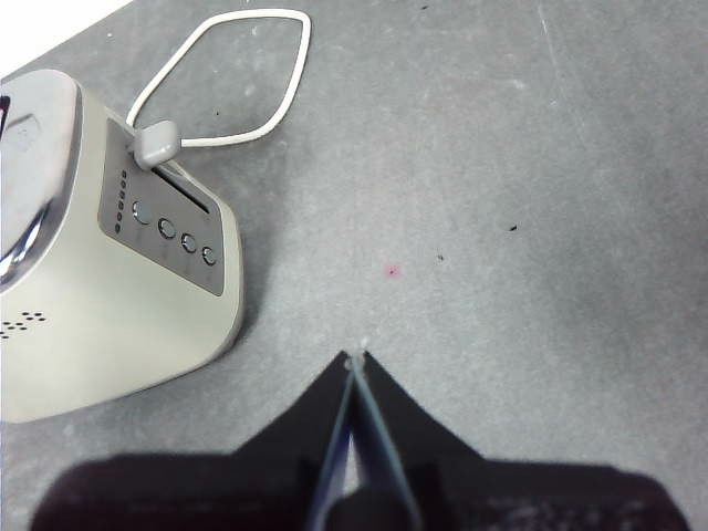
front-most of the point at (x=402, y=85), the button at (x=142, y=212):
the button at (x=142, y=212)
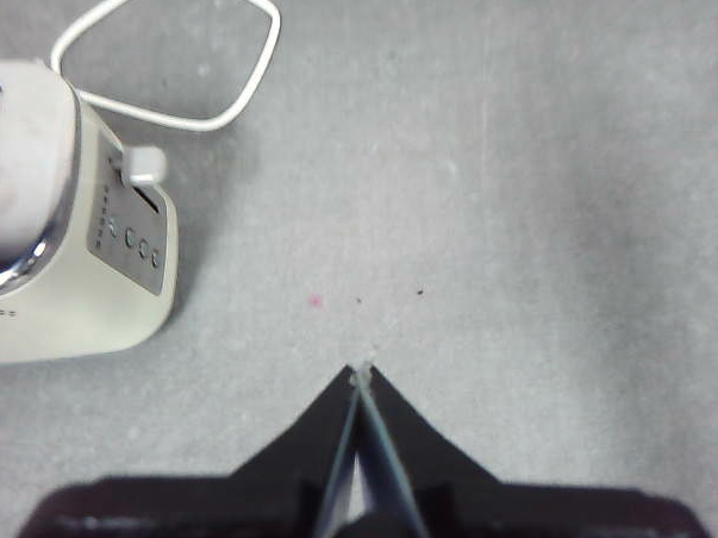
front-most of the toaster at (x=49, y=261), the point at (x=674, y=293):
the toaster at (x=49, y=261)
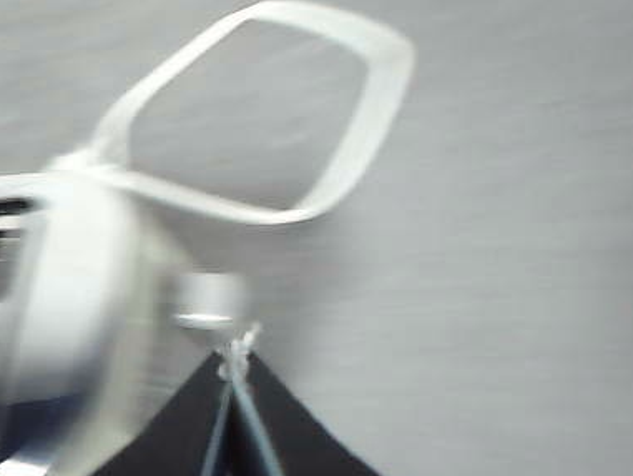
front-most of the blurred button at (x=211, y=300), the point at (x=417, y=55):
the blurred button at (x=211, y=300)
